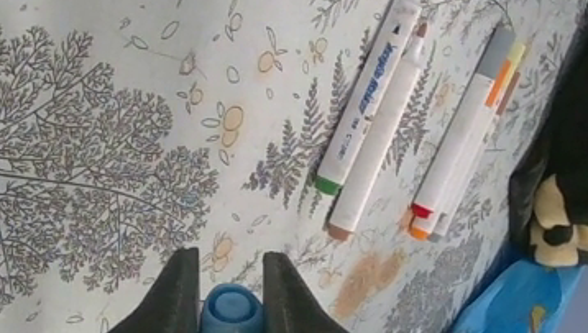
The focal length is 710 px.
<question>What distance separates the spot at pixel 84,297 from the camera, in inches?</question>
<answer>Close to 9.2 in.</answer>
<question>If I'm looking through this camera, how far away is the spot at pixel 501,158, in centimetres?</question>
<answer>Approximately 55.0 cm.</answer>
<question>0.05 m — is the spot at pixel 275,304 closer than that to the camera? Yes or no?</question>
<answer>no</answer>
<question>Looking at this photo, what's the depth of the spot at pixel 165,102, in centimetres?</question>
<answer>It's 22.6 cm away.</answer>
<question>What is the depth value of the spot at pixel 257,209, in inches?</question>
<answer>Its depth is about 11.8 in.</answer>
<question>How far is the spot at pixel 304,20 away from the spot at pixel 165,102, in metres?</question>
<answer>It comes to 0.072 m.</answer>
